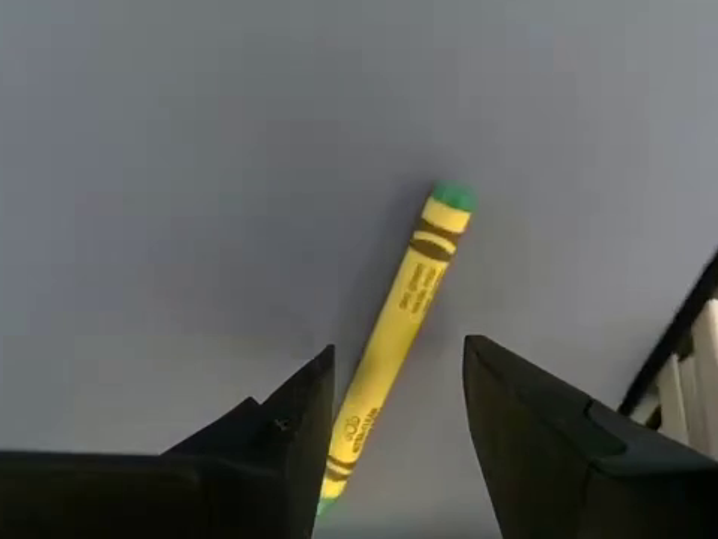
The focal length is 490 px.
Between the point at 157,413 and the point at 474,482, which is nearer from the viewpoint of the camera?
the point at 157,413

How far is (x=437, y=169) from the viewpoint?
111 mm

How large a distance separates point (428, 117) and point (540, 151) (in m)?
0.029

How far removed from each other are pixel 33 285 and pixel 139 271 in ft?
0.075

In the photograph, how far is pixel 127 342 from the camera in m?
0.115

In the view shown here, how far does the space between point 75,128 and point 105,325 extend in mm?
46

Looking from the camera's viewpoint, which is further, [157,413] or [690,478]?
[157,413]

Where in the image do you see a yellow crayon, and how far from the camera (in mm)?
(394, 324), 116 mm

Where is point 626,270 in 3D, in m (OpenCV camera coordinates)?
(0.073, 0.000, 0.135)

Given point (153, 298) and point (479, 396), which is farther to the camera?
point (153, 298)

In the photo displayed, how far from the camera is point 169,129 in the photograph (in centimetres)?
9.5

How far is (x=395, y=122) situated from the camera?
0.103 metres

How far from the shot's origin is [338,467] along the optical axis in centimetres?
13.4

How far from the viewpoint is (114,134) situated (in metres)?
0.093

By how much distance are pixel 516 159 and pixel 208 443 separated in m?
0.090

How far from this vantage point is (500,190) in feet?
0.380

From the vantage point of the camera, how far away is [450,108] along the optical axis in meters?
0.104

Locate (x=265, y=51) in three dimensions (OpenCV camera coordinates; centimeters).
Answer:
(-1.8, -4.2, 9.2)
